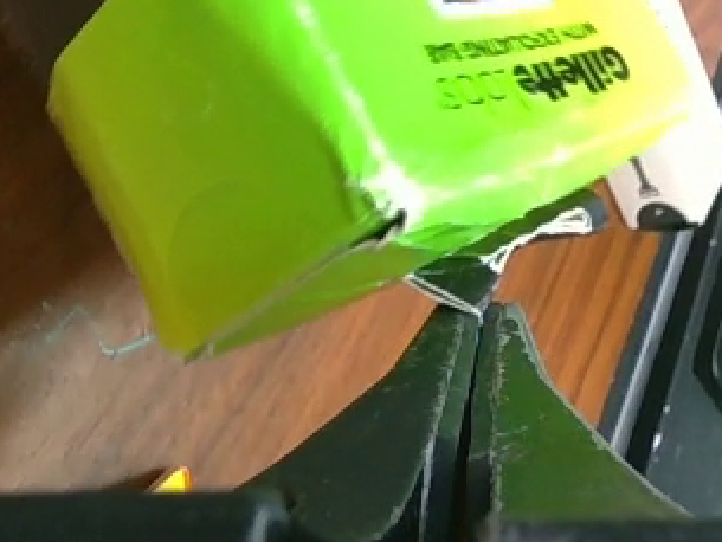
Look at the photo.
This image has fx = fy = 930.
Who is nearer to the camera, the spot at (607, 403) or the spot at (441, 261)?
Answer:
The spot at (441, 261)
Give an estimate of the distance between the spot at (569, 190) and the spot at (654, 413). Roughly is fine.
Answer:
0.25 m
Relative to the camera, is the spot at (493, 405) farther off than the spot at (62, 31)?
Answer:
No
